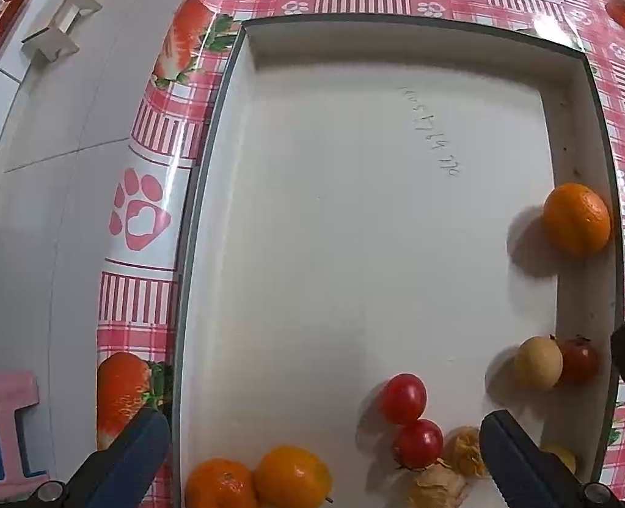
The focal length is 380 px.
(1) How far is the spot at pixel <454, 54> from where the picture was taken? Answer in centimetres. Number only.
Solution: 20
(2) How far is the spot at pixel <77, 335> from where the picture was taken? Answer in centimetres. Number only.
Solution: 87
(3) How far is the spot at pixel <457, 315> from where the picture was taken? Answer in centimetres. Number only.
Solution: 18
(4) How far is the spot at pixel <21, 242> from where the picture was taken? Answer in centimetres. Number only.
Solution: 98
(5) How far is the spot at pixel <62, 279> from where the picture was taken? Answer in centimetres. Number only.
Solution: 92
(6) How far is the spot at pixel <509, 88> from where the picture was taken? Answer in centimetres. Number only.
Solution: 20
